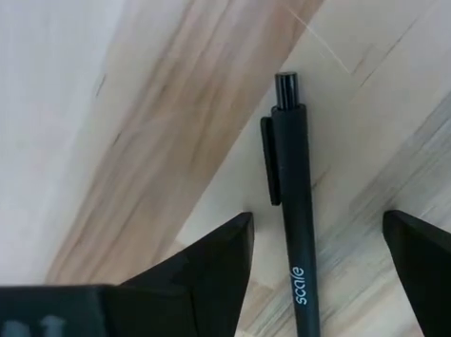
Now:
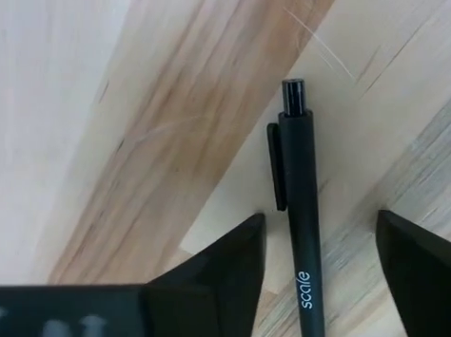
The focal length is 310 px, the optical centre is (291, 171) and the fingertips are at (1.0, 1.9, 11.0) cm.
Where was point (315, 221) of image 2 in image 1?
[309, 216]
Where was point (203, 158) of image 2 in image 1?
[198, 149]
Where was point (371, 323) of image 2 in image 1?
[369, 320]
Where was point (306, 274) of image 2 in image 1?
[300, 270]
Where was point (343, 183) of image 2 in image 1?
[338, 178]
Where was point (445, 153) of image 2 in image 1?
[444, 149]
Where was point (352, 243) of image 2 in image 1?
[348, 239]
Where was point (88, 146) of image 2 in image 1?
[85, 138]
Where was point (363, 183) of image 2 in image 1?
[361, 178]
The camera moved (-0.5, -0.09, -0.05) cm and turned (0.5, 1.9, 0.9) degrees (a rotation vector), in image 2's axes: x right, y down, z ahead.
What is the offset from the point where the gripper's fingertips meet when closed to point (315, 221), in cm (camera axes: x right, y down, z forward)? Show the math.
Match in image 1: (309, 216)
Lens distortion: small
Corrected for the turn = (309, 216) rotated by (-0.5, -1.9, -0.9) degrees = (299, 218)
Disparity in x = 299 - 315 = -16 px
Pixels from centre = 299 - 291 = 8 px
Depth = (focal length * move right - pixels from centre * move ahead) / disparity = (310 * (-0.5) - 8 * (-0.05)) / (-16) = (-155 - (-0.4)) / (-16) = -154.6 / (-16) = 9.7 cm
Right of the camera = (x - centre x) * depth / focal length = (315 - 291) * 9.7 / 310 = 0.8 cm
Down from the camera = (y - centre y) * depth / focal length = (221 - 171) * 9.7 / 310 = 1.6 cm
Offset = (right, down, depth) - fingertips = (0.8, 1.6, 9.7) - (1.0, 1.9, 11.0) = (-0.2, -0.3, -1.3) cm
Between the fingers? yes
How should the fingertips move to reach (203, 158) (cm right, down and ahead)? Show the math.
Match in image 1: (198, 149)
Lens distortion: small
Corrected for the turn = (198, 149) rotated by (-0.5, -1.9, -0.9) degrees = (186, 153)
Disparity in x = 186 - 203 = -17 px
Pixels from centre = 186 - 291 = -105 px
Depth = (focal length * move right - pixels from centre * move ahead) / disparity = (310 * (-0.5) - (-105) * (-0.05)) / (-17) = (-155 - 5.25) / (-17) = -160.25 / (-17) = 9.4 cm
Right of the camera = (x - centre x) * depth / focal length = (203 - 291) * 9.4 / 310 = -2.7 cm
Down from the camera = (y - centre y) * depth / focal length = (158 - 171) * 9.4 / 310 = -0.4 cm
Offset = (right, down, depth) - fingertips = (-2.7, -0.4, 9.4) - (1.0, 1.9, 11.0) = (-3.7, -2.3, -1.6) cm
Between the fingers? no
